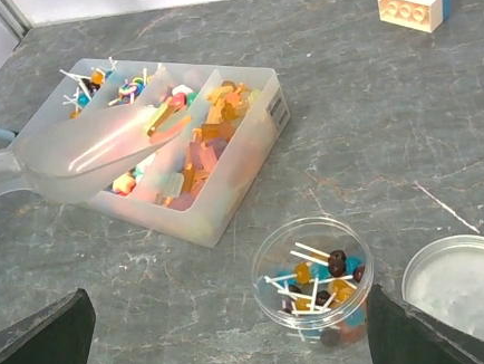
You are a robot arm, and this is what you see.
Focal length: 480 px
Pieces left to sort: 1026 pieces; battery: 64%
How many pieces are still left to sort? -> There are 1026 pieces left to sort.
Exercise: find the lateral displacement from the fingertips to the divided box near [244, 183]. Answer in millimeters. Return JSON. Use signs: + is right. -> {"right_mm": 12}
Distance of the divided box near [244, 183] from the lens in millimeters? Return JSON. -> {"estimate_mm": 448}
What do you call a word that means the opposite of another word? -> A word with the opposite meaning is called an antonym.
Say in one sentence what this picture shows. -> A translucent scoop is held over a divided plastic box of small colourful pieces, with a clear round container of similar pieces nearby on a dark grey surface.
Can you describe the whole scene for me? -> On a dark grey, marbled surface there is a translucent box with compartments full of small colourful pieces, and a translucent scoop hangs over it. A clear round container holding white sticks with coloured ends sits near the bottom, beside a whitish round item at the right edge. Two dark gripper fingers show at the lower edge, and part of a toy-like brick is visible at the top right.
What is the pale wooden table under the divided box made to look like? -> It isn't pale wood; it's dark grey and marbled.
